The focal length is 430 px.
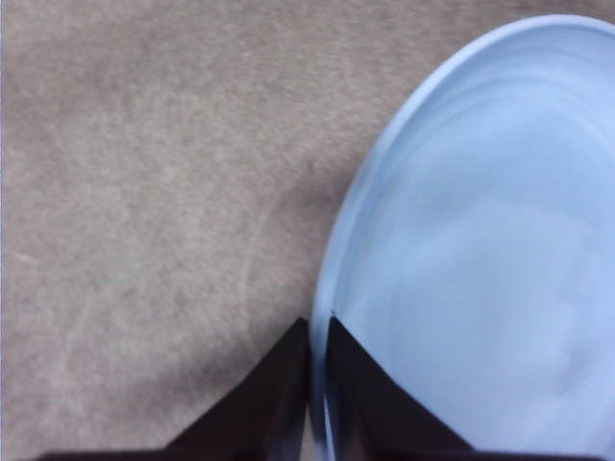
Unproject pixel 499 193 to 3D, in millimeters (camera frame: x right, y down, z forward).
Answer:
(70, -14, 166)

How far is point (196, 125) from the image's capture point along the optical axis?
0.149 metres

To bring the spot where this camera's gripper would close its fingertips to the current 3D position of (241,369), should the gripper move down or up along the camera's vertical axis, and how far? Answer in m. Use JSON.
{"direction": "down", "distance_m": 0.021}

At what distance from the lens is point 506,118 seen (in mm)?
158

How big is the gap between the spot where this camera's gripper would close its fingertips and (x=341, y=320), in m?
0.016

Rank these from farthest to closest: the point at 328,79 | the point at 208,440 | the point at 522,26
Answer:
the point at 328,79, the point at 522,26, the point at 208,440

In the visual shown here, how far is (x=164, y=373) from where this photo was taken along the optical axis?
0.489 feet

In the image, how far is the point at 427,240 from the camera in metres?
0.158

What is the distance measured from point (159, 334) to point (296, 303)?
48 mm

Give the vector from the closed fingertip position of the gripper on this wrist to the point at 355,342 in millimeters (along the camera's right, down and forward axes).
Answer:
(9, -2, -18)

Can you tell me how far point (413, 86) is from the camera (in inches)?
6.49

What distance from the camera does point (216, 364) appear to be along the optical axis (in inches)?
6.03

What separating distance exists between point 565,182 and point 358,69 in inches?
3.72

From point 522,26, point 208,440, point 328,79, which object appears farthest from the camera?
point 328,79

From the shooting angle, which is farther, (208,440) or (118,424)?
(118,424)

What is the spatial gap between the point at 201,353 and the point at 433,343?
84 mm

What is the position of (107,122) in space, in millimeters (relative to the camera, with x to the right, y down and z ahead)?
(-68, -35, 143)

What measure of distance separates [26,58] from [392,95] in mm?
123

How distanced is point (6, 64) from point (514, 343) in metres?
0.203

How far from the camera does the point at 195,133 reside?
0.149 meters

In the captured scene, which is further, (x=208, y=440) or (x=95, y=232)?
(x=95, y=232)

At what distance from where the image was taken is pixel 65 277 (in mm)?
142

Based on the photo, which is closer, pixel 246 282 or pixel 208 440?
pixel 208 440

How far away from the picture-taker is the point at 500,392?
168mm

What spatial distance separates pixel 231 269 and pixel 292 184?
3.7 cm

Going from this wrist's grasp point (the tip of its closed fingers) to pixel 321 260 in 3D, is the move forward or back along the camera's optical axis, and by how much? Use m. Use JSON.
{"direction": "forward", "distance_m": 0.037}

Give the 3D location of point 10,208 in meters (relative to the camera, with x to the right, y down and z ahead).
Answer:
(-0.097, -0.006, 0.138)
